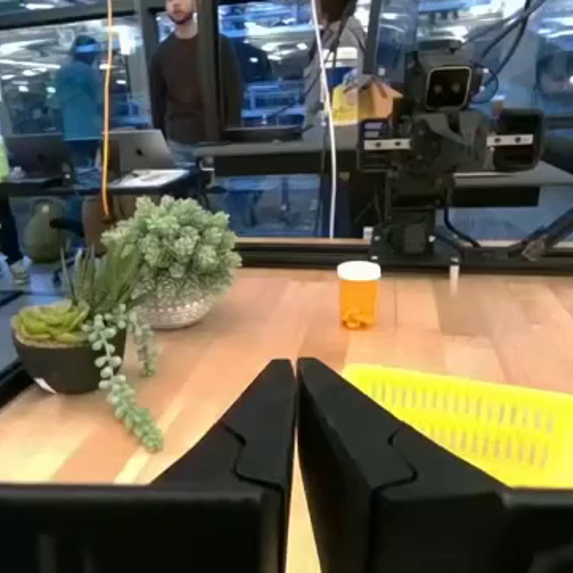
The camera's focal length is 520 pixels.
Nudging the yellow basket at (521,430) so it sits further from the image's vertical centre line means moving it which way, right or left? Answer: right
Moving sideways at a steady speed, the yellow basket at (521,430) would exit the picture slowest by heading which way, right or left? Answer: left
